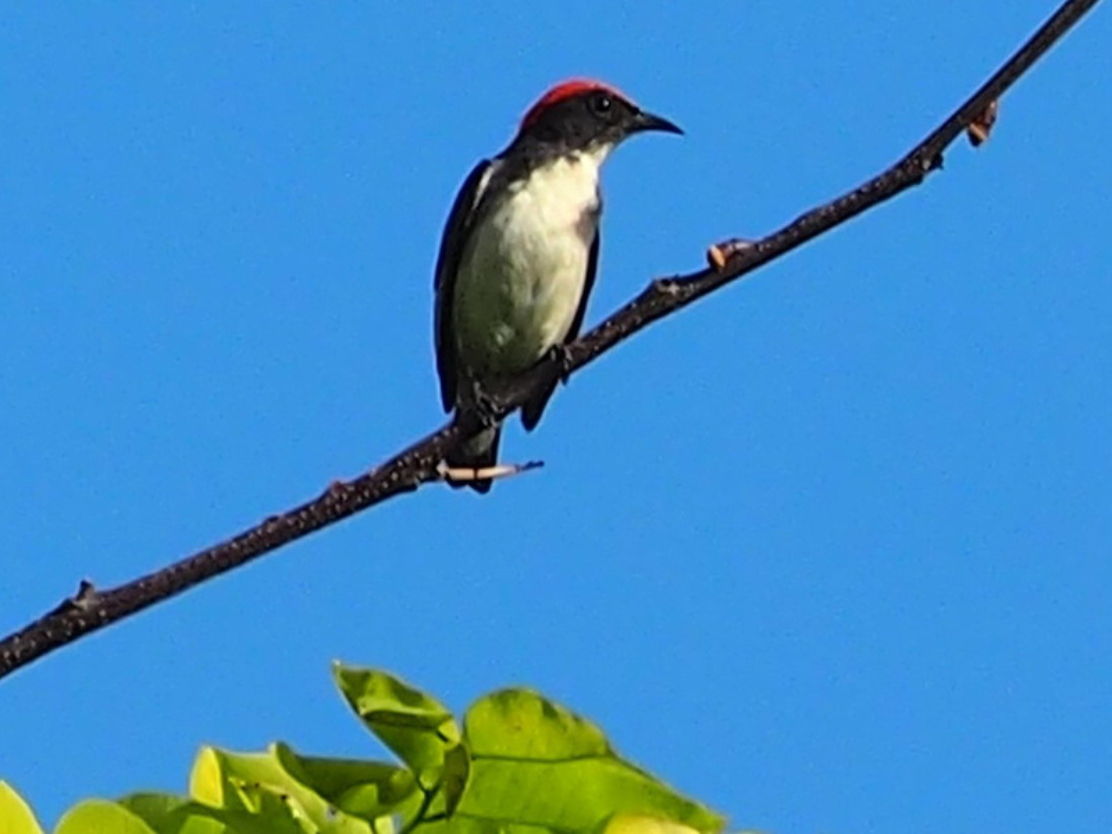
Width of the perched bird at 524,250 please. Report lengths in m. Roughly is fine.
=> 0.03
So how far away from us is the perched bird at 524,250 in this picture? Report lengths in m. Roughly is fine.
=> 0.56
